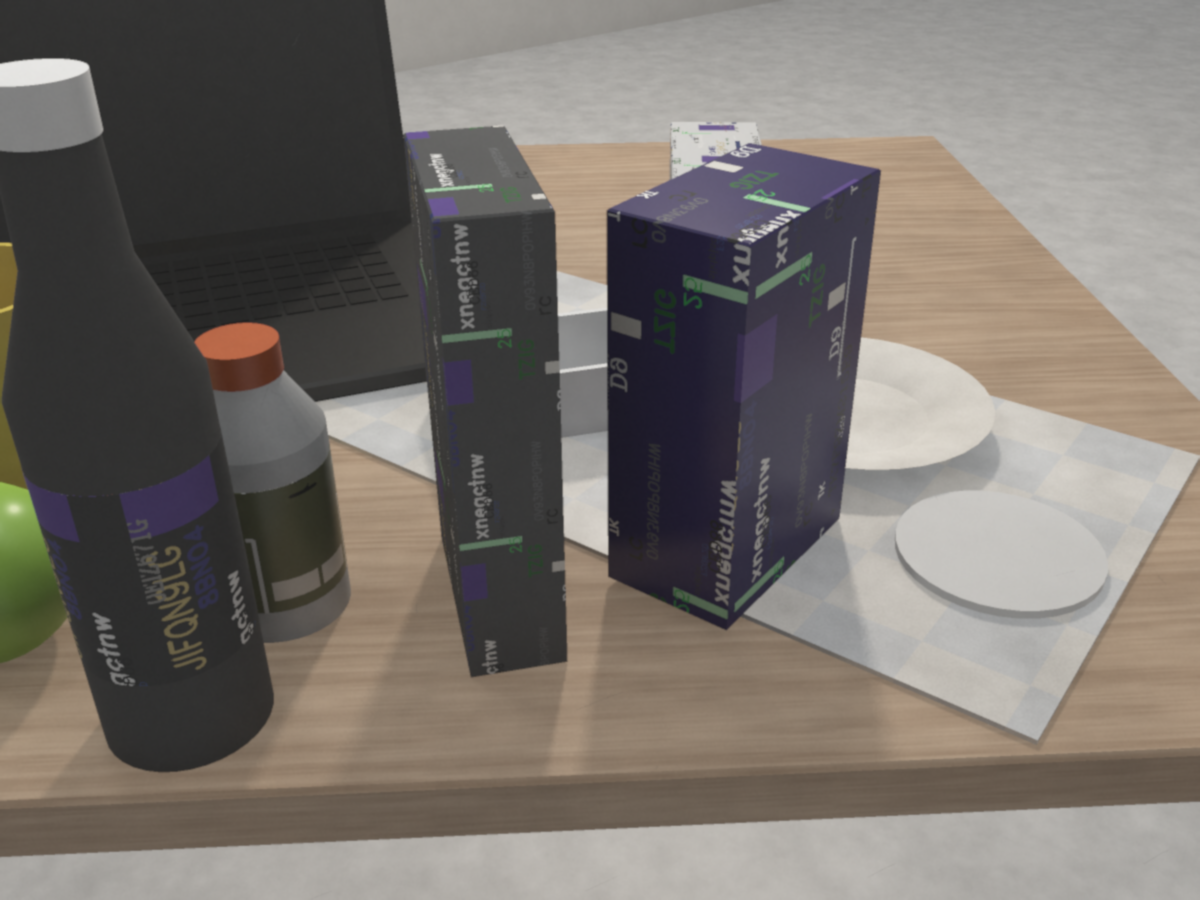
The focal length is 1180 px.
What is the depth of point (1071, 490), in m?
0.553
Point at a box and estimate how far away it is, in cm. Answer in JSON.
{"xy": [732, 371], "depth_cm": 41.0}
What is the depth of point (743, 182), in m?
0.436
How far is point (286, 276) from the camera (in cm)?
74.5
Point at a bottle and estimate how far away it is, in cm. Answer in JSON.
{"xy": [121, 446], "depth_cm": 34.4}
